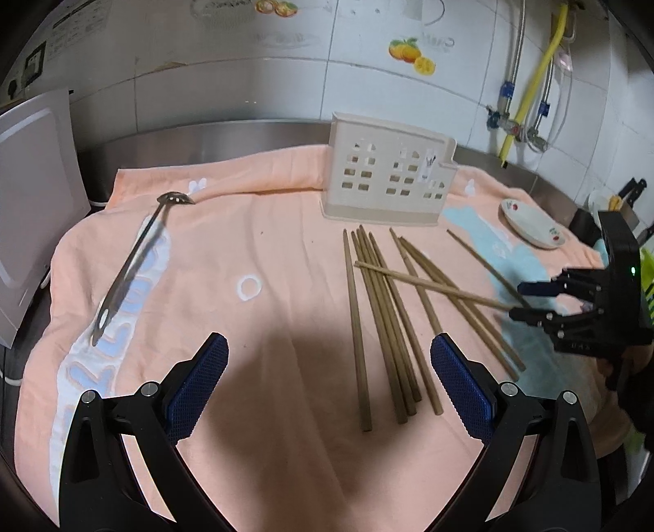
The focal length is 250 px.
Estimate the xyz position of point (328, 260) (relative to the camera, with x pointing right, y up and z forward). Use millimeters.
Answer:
(-1, 5, 282)

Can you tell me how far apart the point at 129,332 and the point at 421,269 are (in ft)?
1.070

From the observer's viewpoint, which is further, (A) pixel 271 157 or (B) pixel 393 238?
(A) pixel 271 157

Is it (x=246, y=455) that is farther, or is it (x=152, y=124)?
(x=152, y=124)

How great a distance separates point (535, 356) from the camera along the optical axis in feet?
0.672

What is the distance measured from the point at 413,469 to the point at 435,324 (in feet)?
0.459

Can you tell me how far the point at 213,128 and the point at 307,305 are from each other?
1.012ft

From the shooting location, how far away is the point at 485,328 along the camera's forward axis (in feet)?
0.765

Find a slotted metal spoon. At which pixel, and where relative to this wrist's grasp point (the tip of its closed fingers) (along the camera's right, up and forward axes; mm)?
(121,276), offset (-226, 22, 74)

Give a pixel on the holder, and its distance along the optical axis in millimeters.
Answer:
(388, 172), 307 millimeters

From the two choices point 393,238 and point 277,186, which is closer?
point 393,238

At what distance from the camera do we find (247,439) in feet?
0.438

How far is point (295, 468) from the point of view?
0.123 metres

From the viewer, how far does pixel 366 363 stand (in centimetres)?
19.2

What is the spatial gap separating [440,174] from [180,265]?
1.161ft

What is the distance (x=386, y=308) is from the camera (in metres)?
0.237

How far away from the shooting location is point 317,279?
0.838ft

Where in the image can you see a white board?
(36, 197)

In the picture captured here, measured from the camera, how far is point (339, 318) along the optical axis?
22.4 cm

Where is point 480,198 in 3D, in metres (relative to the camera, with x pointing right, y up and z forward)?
(0.350, 0.152, 0.494)
